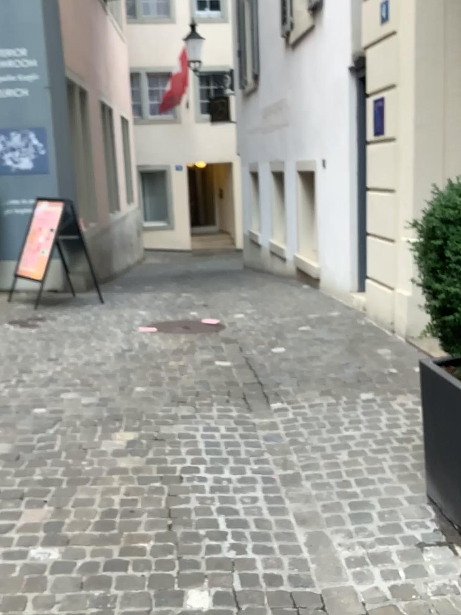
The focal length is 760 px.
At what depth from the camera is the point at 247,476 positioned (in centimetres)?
347

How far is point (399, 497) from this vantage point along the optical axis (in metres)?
3.21

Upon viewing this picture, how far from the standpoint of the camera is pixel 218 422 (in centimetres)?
410

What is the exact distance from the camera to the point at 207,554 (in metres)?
2.82

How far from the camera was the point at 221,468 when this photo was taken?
3.55m

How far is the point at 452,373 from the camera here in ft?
9.49

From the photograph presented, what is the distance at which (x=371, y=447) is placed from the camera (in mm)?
3729

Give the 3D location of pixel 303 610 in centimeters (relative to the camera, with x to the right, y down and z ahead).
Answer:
(24, 99, 250)

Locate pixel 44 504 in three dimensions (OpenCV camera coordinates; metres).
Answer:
(-0.77, 0.82, 3.18)

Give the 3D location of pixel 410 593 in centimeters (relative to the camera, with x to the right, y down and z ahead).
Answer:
(61, 96, 258)

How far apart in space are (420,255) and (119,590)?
1.58m

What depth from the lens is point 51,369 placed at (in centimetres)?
499

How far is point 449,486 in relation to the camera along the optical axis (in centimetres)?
286
